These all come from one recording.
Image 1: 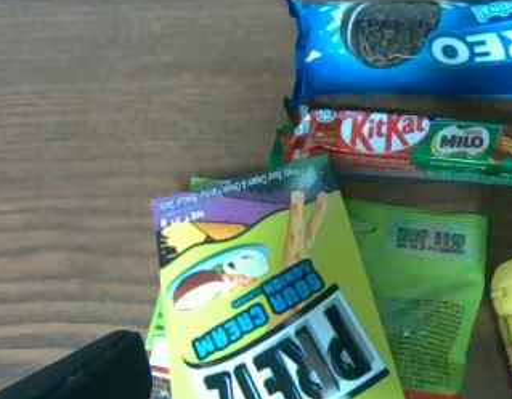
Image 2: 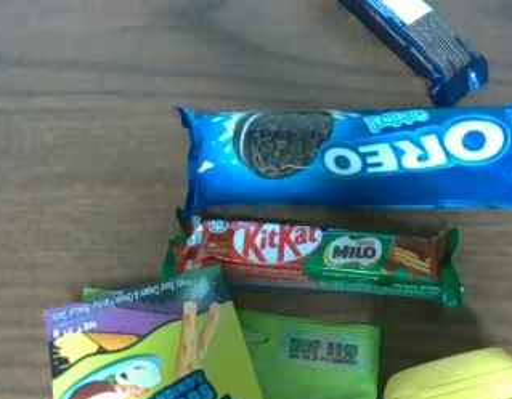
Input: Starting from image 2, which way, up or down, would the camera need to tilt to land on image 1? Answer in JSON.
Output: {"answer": "down"}
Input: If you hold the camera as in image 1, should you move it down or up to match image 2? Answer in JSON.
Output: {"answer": "up"}
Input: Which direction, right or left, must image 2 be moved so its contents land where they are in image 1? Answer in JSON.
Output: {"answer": "right"}
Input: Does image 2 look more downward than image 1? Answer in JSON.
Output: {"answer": "no"}
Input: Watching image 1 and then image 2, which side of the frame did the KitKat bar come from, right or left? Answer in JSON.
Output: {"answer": "right"}
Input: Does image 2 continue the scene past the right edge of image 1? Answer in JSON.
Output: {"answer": "yes"}
